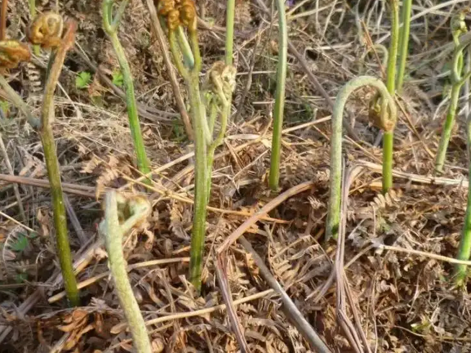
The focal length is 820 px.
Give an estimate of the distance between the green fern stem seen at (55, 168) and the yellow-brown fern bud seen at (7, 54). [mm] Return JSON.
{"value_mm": 88}
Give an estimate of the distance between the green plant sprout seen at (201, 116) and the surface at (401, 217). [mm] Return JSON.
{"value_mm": 269}
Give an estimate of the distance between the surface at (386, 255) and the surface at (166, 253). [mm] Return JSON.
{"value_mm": 194}
